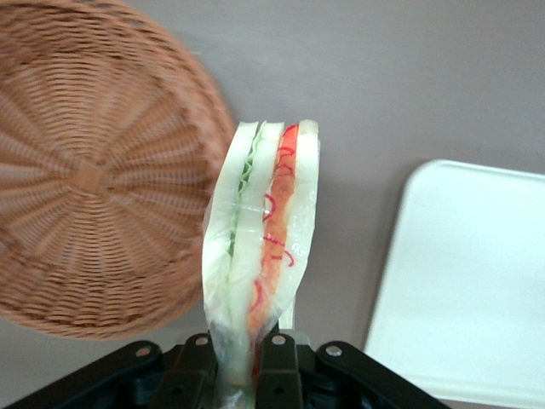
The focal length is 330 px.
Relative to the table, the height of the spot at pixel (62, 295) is 2.9 cm.
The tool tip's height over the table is 17.6 cm.
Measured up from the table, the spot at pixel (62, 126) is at 1.5 cm.
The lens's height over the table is 32.1 cm.
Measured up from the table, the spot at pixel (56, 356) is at 0.0 cm.
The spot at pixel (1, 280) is 3.9 cm above the table.
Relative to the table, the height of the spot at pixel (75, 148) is 1.6 cm.
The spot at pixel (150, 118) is 1.5 cm above the table.
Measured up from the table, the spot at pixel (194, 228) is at 1.6 cm.
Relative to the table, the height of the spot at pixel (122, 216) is 1.6 cm.
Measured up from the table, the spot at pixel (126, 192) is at 1.7 cm.
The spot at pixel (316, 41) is 0.0 cm above the table.
